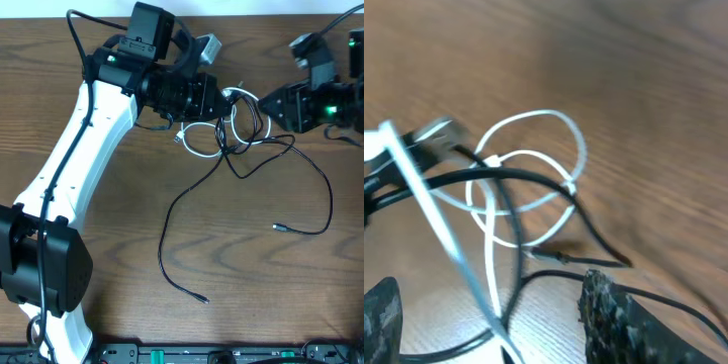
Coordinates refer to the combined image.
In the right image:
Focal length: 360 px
> What's the camera depth reading for pixel <674, 235>? I need it in millimetres. Tell me briefly.
301 mm.
> Which of these two is further from the camera: pixel <694, 271>, pixel <570, 125>? Tell me briefly.
My answer is pixel <570, 125>.
> What is the depth value of pixel <645, 268>? I need it in millimetres. Tell me briefly.
Roughly 299 mm from the viewpoint.
> What distance separates pixel <484, 98> from pixel <570, 125>? I need it in millimetres. Tell me briefly.
Around 105 mm, point to point.
> For the log: distance between pixel <694, 271> and pixel <645, 268>? I need it in millimetres. Tell me briefly.
The distance is about 33 mm.
